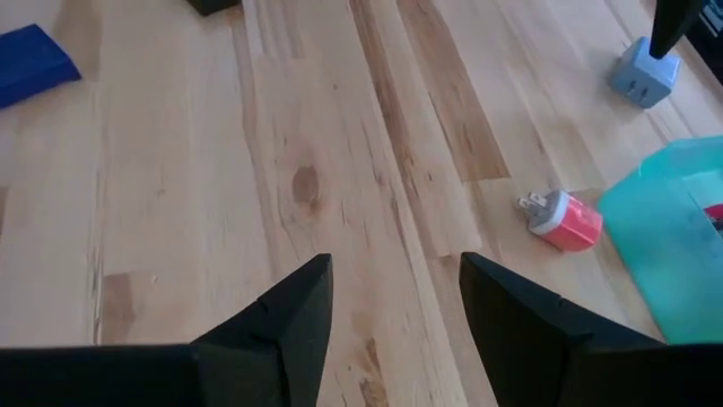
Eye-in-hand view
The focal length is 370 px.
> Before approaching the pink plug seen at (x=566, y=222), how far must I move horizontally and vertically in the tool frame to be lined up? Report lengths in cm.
right 11.7 cm / down 3.9 cm
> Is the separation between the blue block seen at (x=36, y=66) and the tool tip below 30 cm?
yep
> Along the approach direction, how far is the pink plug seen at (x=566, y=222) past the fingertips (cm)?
approximately 12.1 cm
